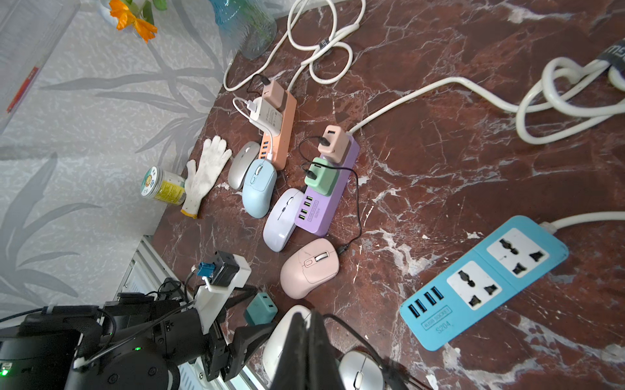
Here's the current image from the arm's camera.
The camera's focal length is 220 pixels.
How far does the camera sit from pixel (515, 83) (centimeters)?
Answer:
28.2 centimeters
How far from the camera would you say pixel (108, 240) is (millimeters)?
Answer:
617 millimeters
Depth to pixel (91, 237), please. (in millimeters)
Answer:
588 millimeters
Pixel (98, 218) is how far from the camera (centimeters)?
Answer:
58.7 centimeters
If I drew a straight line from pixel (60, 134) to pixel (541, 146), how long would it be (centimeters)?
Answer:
86.4 centimeters
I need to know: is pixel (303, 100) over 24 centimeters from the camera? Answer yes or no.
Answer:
Yes
